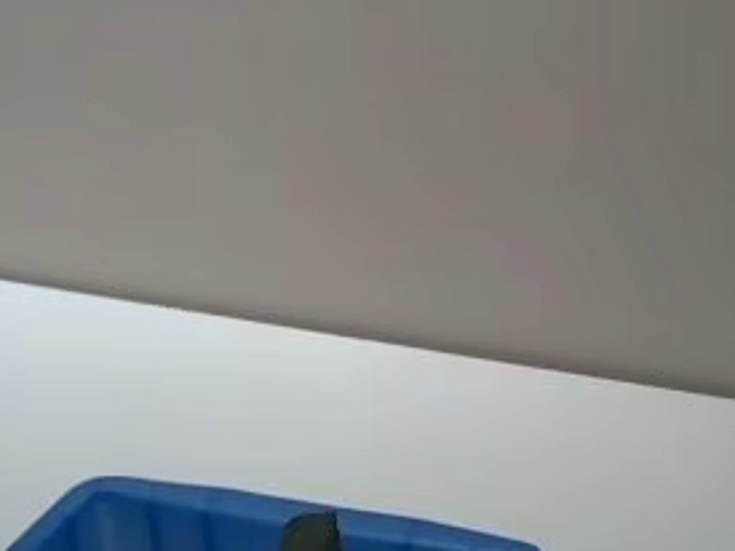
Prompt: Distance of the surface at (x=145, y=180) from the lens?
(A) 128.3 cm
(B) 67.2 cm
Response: B

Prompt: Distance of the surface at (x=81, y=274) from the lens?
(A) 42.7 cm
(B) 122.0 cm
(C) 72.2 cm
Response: C

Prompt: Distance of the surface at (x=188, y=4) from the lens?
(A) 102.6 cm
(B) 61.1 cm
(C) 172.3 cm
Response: B

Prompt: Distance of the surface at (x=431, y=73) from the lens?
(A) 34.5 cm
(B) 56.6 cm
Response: B

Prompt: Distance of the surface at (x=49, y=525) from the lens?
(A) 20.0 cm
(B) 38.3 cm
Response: B

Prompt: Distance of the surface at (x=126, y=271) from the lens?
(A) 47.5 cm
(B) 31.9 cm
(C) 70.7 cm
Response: C

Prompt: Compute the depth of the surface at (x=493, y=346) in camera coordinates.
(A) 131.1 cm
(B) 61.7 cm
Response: B

